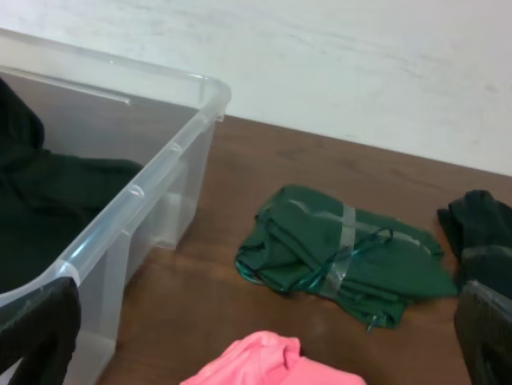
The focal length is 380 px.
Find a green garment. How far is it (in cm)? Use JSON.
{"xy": [289, 250], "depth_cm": 31.6}
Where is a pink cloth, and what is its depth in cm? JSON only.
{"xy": [261, 360], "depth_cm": 23.2}
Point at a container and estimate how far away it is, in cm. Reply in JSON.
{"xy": [122, 108], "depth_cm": 36.4}
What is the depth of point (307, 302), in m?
0.32
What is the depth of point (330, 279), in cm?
30.9
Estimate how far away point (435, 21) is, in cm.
52.4
